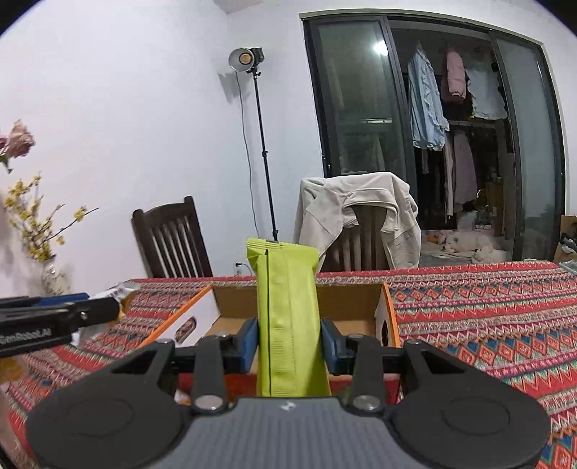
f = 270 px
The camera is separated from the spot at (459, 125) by 2427 mm.
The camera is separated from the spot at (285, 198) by 1838 mm.
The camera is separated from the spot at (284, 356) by 116 mm.
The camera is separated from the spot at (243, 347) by 98 mm.
